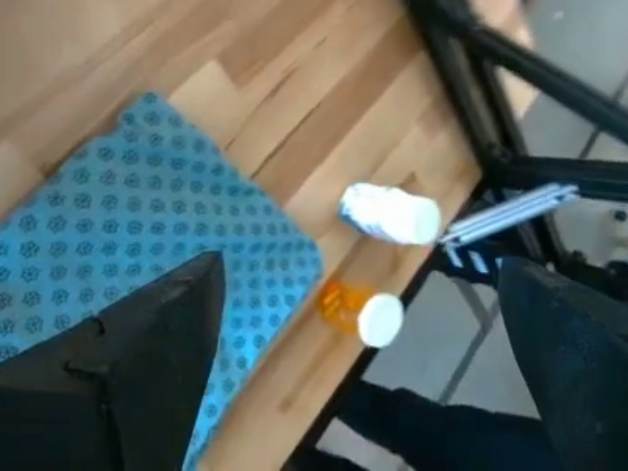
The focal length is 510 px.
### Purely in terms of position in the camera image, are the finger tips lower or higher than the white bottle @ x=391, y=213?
lower

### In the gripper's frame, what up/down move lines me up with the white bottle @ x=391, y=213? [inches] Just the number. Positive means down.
4.2

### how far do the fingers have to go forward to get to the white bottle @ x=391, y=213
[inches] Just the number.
11.7

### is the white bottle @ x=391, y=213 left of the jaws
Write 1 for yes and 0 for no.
0

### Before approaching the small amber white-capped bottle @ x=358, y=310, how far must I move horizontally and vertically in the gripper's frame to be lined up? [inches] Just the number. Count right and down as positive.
[0.7, 7.3]

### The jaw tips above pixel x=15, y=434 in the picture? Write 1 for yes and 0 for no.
1

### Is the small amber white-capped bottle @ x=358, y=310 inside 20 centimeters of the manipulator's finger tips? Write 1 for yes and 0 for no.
0

